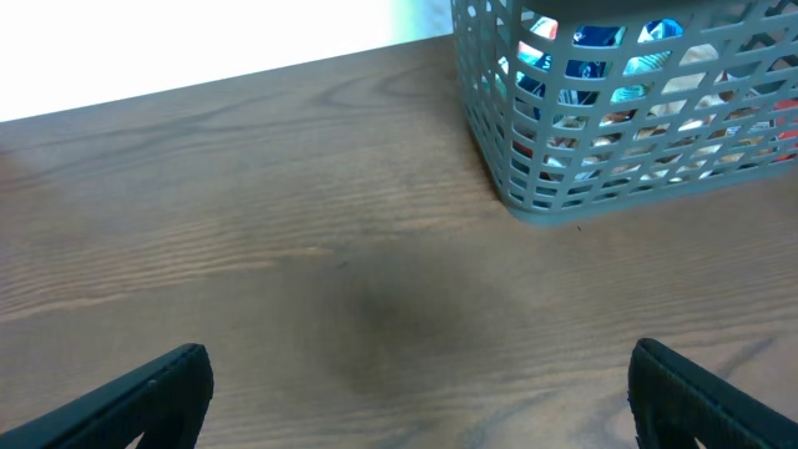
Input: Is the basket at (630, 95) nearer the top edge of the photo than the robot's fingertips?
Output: yes
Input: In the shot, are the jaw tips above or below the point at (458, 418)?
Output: above
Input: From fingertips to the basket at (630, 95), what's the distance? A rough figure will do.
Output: 0.26 metres
